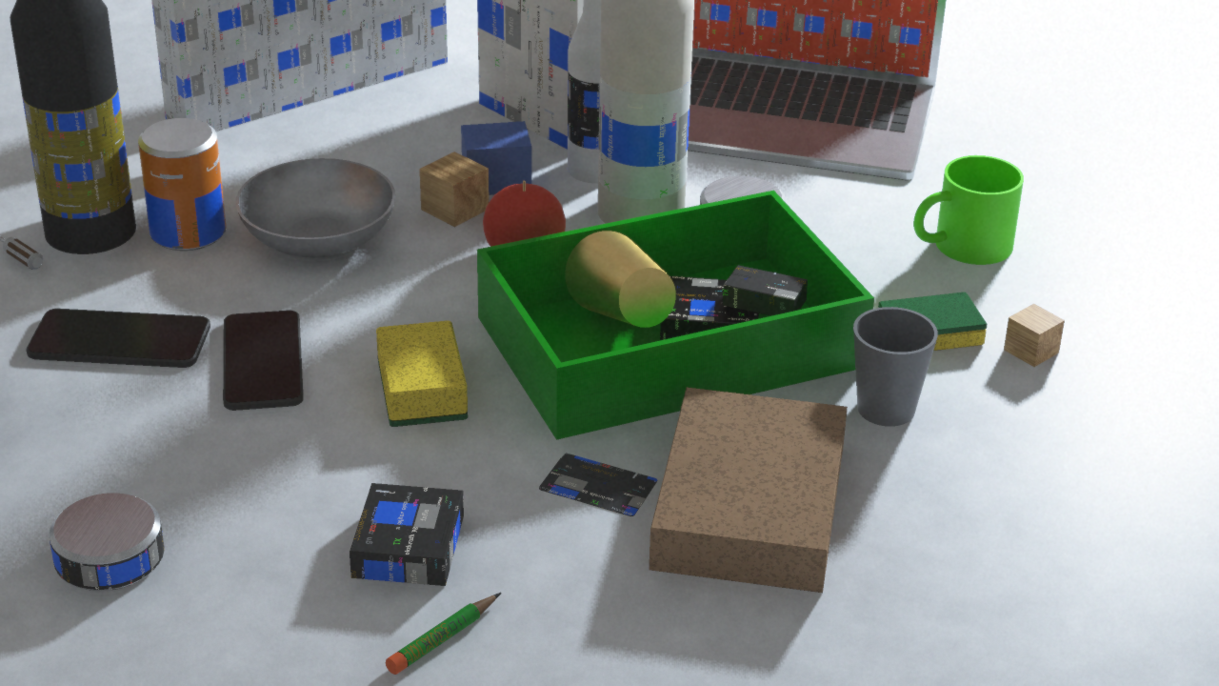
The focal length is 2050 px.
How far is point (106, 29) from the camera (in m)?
1.884
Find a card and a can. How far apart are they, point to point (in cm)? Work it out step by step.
Card: pixel (598, 484), depth ~ 170.0 cm
Can: pixel (107, 541), depth ~ 157.6 cm
Offset across the image ~ 37.9 cm
Depth offset = 170.0 - 157.6 = 12.4 cm
Distance = sqrt(offset across the image**2 + depth offset**2) = sqrt(37.9**2 + 12.4**2) = 39.9 cm
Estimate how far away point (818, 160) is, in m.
2.136
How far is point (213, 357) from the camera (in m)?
1.841
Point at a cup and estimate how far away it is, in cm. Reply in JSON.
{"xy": [619, 280], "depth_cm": 179.4}
